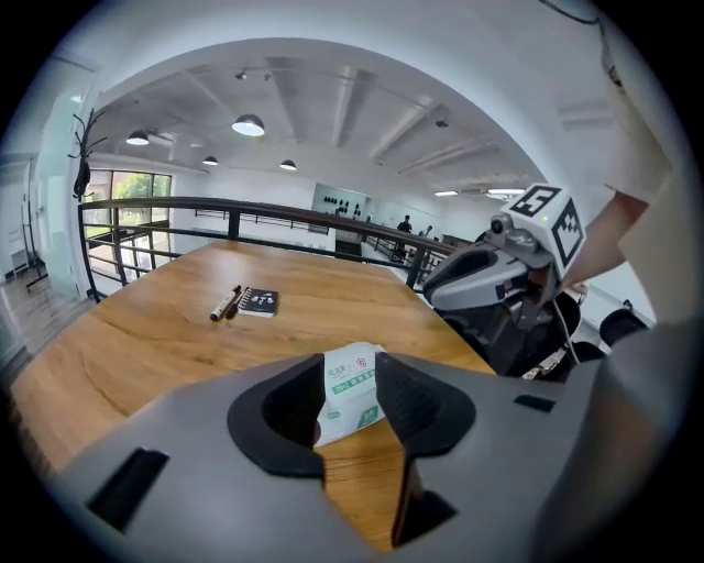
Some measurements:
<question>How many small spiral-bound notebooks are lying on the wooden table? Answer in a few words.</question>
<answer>Just one notebook</answer>
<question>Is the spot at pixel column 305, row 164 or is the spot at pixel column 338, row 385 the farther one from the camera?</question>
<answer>The spot at pixel column 305, row 164</answer>
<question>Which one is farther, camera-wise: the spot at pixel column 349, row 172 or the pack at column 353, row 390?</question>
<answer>The spot at pixel column 349, row 172</answer>
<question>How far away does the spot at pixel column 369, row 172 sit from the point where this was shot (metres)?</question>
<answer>Approx. 6.19 m</answer>
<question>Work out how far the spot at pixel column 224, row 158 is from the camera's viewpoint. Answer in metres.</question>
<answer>Approx. 4.78 m</answer>
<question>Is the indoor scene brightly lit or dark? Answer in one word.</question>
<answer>Bright</answer>
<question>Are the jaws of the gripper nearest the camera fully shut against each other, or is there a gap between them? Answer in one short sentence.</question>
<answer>There is a gap between the jaws, so the gripper is not fully shut.</answer>
